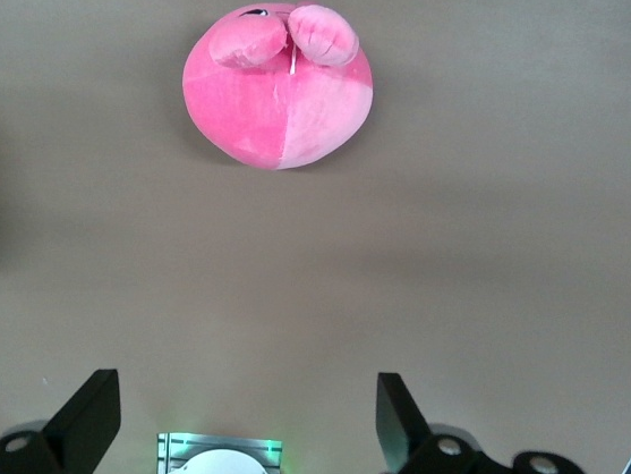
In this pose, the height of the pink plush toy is 19.0 cm.
